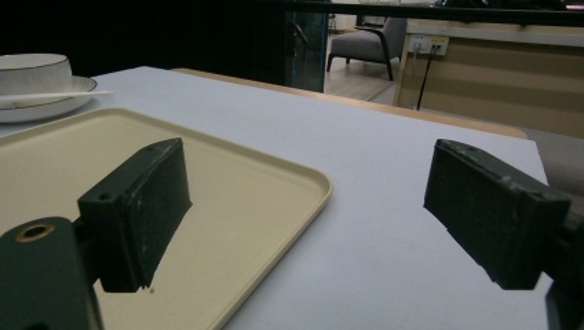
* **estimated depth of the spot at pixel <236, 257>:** 21.5 centimeters.
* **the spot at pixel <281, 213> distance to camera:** 25.6 centimeters.
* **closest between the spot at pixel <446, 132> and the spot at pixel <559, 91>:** The spot at pixel <446, 132>.
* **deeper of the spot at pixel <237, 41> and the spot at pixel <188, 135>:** The spot at pixel <237, 41>.
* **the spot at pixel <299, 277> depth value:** 20.3 centimeters.
